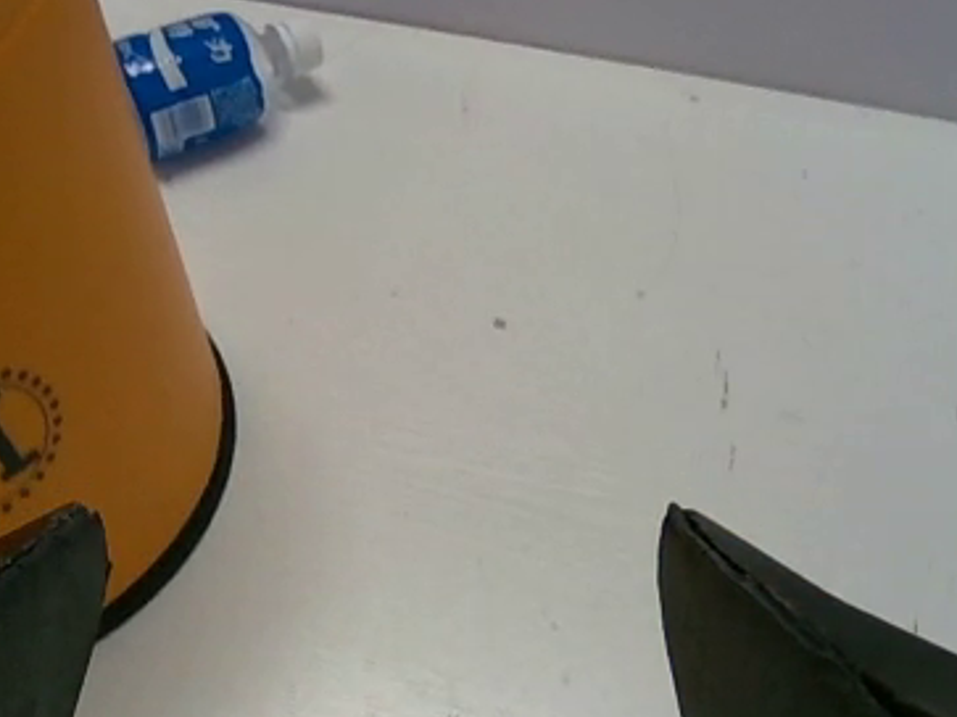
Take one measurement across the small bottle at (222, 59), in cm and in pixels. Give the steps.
Physical size: about 6.2 cm
Opposite edges: (207, 13), (245, 128)
Apparent size = sqrt((245 - 207)^2 + (128 - 13)^2) = 121 px
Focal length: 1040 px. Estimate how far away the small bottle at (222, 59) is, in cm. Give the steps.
Distance from the camera = focal length * physical size / apparent size = 1040 * 6.2 / 121 = 53.3 cm
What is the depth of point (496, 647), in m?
0.41
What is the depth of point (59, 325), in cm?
31.3
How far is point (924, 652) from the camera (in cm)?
9.4
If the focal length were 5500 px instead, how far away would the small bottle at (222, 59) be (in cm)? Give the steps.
Distance from the camera = focal length * physical size / apparent size = 5500 * 6.2 / 121 = 281.8 cm
